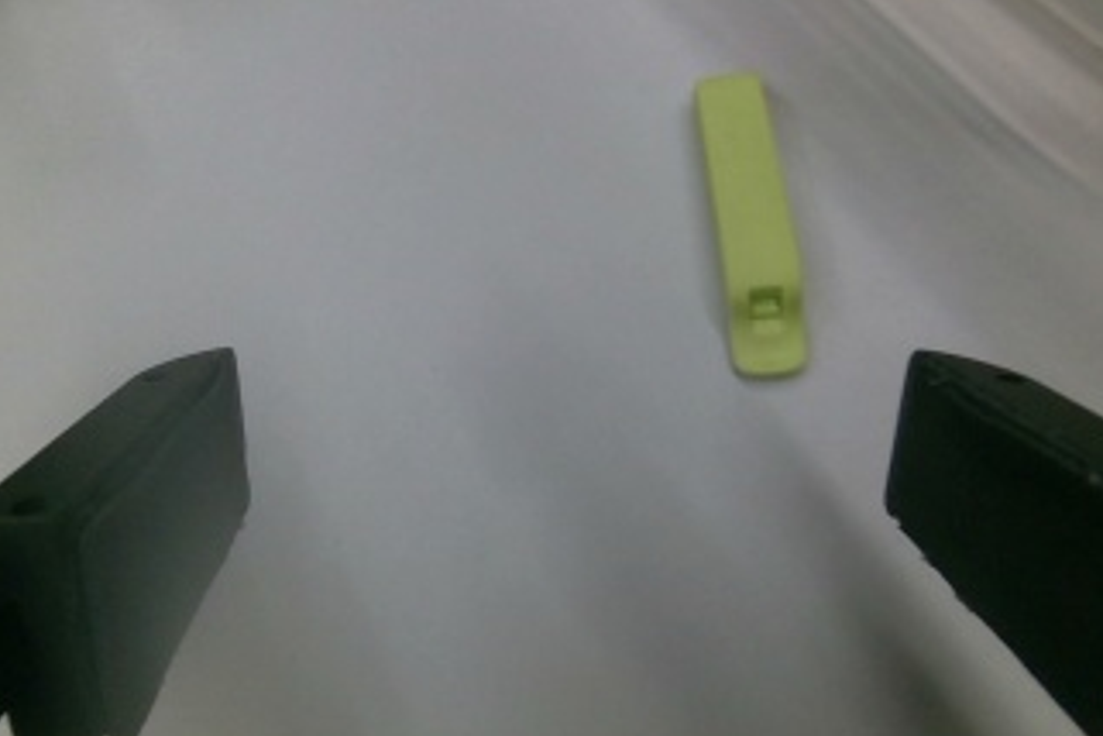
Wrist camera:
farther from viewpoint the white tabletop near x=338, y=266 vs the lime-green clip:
The white tabletop.
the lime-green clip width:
0.014 meters.
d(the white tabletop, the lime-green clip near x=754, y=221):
0.090 meters.
